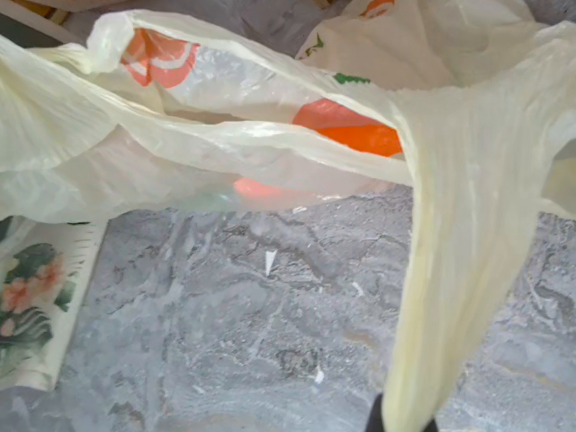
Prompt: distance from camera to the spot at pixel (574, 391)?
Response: 256 millimeters

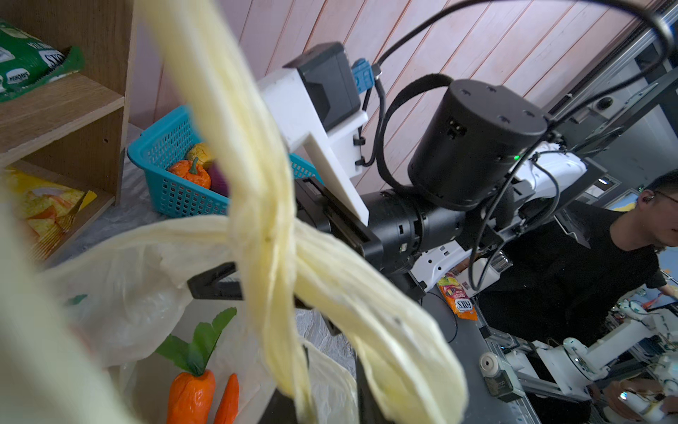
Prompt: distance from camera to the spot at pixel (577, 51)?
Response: 539 millimeters

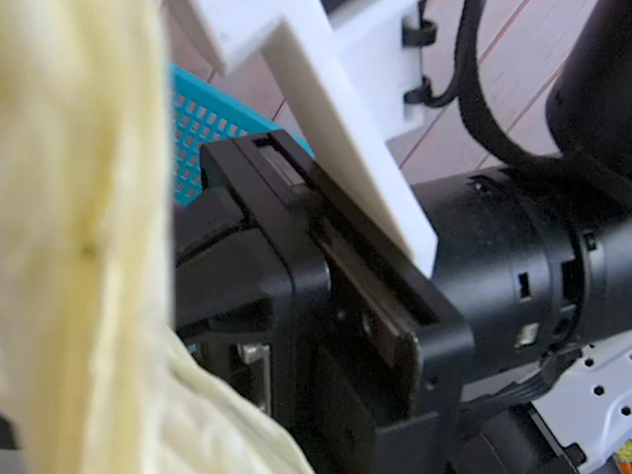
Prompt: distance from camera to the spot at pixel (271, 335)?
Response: 144 millimeters

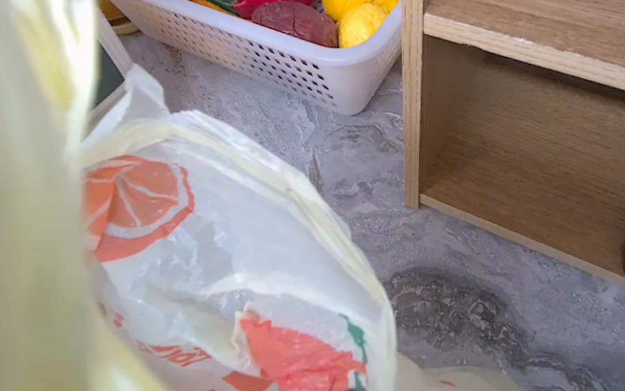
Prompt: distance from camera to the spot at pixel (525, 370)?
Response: 281 millimeters

